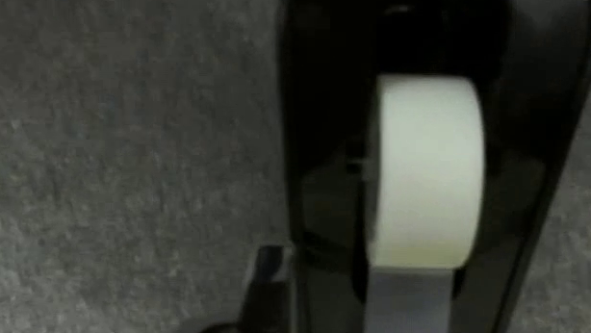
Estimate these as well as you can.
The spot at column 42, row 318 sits 8.8 inches from the camera.
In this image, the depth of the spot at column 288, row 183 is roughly 7.5 inches.
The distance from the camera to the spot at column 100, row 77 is 8.0 inches.
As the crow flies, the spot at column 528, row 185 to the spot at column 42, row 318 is 5.9 inches.
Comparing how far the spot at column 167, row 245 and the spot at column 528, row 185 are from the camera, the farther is the spot at column 167, row 245.
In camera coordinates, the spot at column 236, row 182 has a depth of 8.2 inches.
